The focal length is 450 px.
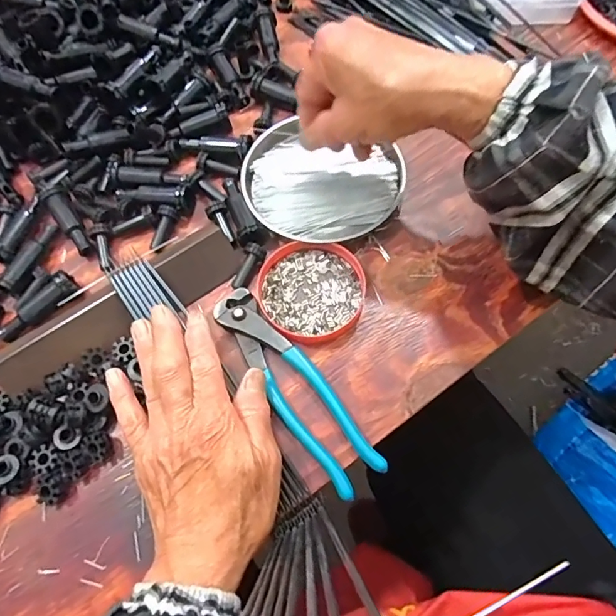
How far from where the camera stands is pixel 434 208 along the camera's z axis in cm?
38.2

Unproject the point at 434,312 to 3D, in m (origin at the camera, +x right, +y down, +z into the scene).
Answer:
(0.095, 0.003, 0.342)

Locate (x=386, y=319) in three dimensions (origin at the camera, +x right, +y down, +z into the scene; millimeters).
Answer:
(59, 9, 341)

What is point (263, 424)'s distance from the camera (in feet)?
0.932

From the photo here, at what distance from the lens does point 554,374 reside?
1.097 metres

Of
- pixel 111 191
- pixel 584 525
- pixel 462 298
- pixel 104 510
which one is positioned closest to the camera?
pixel 104 510

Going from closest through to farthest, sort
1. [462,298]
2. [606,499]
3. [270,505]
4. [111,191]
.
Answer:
1. [270,505]
2. [462,298]
3. [111,191]
4. [606,499]

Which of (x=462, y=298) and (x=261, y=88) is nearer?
(x=462, y=298)

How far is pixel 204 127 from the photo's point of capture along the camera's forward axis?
0.410 meters

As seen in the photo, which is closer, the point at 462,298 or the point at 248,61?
the point at 462,298

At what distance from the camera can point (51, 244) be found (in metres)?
0.384

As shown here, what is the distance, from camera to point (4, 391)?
1.063ft

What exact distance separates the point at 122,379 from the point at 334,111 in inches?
8.91

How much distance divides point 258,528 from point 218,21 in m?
0.456

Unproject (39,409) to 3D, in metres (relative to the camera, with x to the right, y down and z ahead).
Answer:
(-0.183, 0.069, 0.309)

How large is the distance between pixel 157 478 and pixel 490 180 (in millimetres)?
266

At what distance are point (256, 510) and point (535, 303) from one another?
0.248 metres

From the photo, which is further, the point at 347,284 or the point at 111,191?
the point at 111,191

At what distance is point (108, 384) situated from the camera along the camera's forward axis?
306 millimetres

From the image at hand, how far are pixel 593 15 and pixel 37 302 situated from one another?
1.872ft

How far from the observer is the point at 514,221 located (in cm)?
29.8

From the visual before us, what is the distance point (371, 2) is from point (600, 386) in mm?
1005

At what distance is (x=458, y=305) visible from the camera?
345 millimetres
